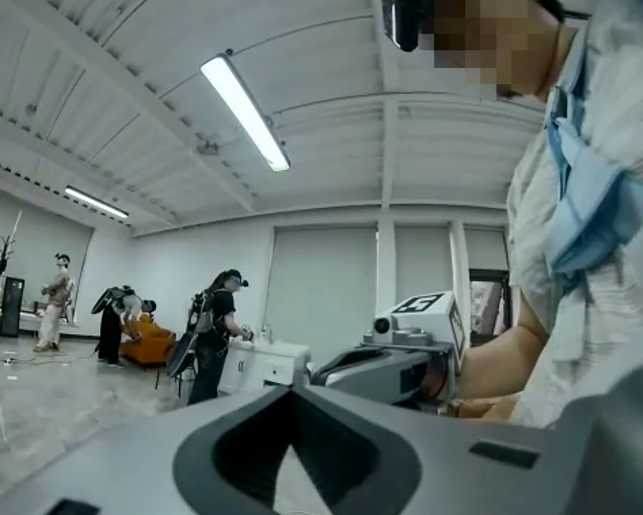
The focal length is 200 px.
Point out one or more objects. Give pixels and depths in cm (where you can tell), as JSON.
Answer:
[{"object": "white ribbed ceiling", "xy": [96, 50]}, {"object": "white wall", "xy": [170, 268], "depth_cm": 328.4}]

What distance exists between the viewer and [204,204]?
3211mm

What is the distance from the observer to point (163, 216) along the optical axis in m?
3.192

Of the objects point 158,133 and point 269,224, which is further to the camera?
point 269,224

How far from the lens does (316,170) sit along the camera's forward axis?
2.528 meters

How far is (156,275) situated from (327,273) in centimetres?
339.6

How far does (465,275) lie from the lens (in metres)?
2.391

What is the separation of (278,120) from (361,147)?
896 millimetres

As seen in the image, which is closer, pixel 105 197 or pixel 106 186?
pixel 106 186

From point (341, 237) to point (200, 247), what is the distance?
8.076ft

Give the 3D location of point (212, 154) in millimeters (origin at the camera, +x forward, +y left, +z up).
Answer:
(1680, 979, 1002)

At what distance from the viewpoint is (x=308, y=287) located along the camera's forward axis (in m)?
2.847

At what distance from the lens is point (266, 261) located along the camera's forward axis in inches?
117.09

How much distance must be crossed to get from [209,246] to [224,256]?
41.1 cm

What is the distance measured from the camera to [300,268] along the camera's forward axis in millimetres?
2962

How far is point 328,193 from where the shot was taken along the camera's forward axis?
2902 mm

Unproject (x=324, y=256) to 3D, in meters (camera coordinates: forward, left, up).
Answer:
(2.964, -0.051, 0.021)

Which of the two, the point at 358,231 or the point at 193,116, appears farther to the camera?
the point at 358,231
